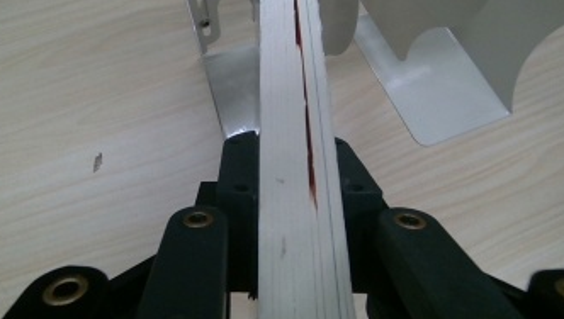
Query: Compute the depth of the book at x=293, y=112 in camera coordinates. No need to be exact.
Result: 9 centimeters
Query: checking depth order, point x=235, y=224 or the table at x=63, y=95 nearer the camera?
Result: point x=235, y=224
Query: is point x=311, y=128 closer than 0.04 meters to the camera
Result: nope
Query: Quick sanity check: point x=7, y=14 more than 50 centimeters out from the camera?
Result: nope
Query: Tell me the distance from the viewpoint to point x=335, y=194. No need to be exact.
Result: 8 centimeters
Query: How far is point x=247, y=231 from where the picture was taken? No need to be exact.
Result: 8 centimeters
